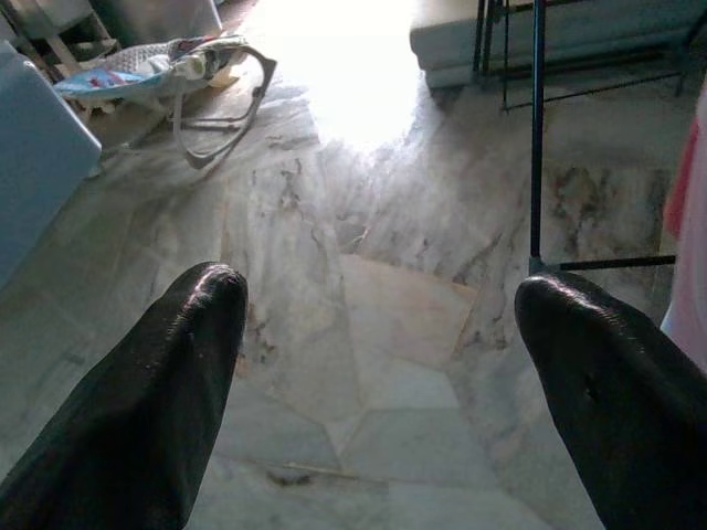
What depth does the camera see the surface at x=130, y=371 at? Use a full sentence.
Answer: Seen from the camera, the surface at x=130, y=371 lies at a depth of 2.4 inches.
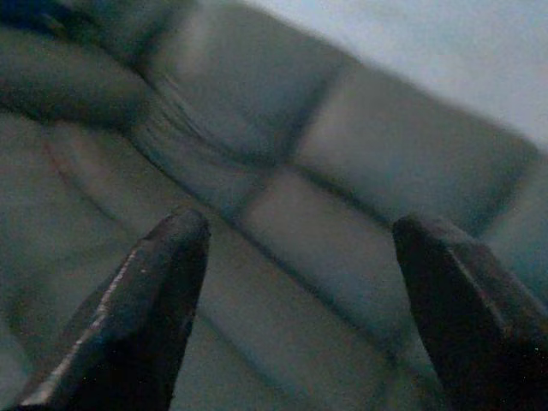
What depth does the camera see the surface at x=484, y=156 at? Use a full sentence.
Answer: Seen from the camera, the surface at x=484, y=156 lies at a depth of 31.7 inches.
